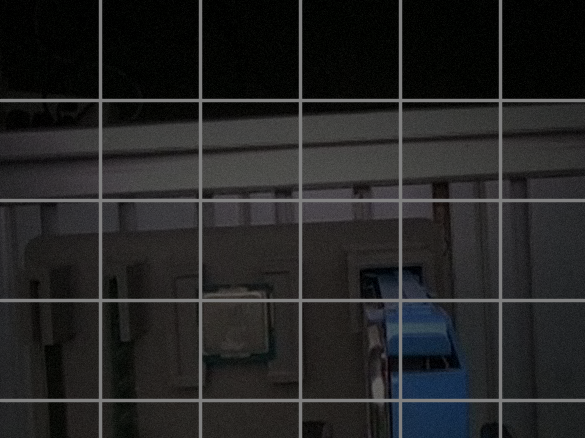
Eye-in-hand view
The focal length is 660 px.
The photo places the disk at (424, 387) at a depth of 17.3 cm.
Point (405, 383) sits 17.4 cm from the camera.
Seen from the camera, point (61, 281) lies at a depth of 32.7 cm.
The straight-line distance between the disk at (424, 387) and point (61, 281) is 21.2 cm.
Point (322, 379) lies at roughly 32.8 cm from the camera.
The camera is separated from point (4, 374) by 35.3 cm.
